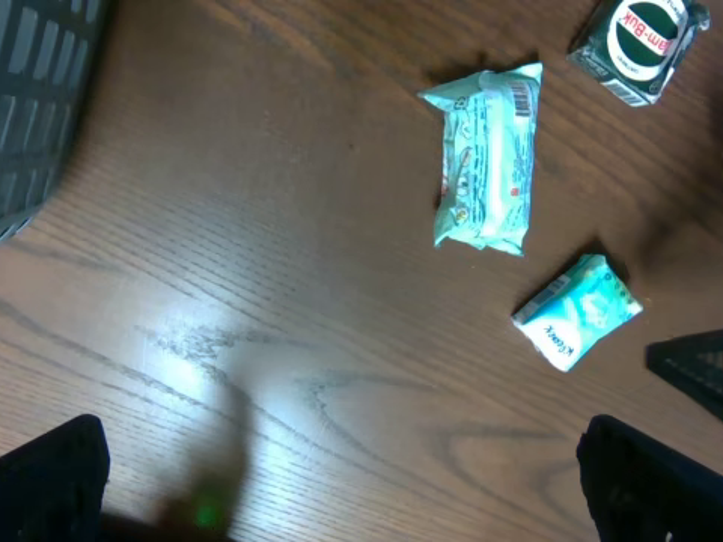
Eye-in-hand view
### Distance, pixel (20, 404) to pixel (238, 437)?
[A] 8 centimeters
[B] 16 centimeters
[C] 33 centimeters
B

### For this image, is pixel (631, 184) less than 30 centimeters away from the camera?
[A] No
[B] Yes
A

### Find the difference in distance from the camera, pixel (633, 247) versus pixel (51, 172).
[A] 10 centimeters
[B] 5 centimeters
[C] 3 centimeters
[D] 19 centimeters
A

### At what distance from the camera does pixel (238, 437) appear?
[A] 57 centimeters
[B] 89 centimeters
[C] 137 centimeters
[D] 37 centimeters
D

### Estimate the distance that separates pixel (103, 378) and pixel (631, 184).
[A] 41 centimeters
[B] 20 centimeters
A

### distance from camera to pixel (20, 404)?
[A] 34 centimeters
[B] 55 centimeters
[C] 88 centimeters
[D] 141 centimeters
A

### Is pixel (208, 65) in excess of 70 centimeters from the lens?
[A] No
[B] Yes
A

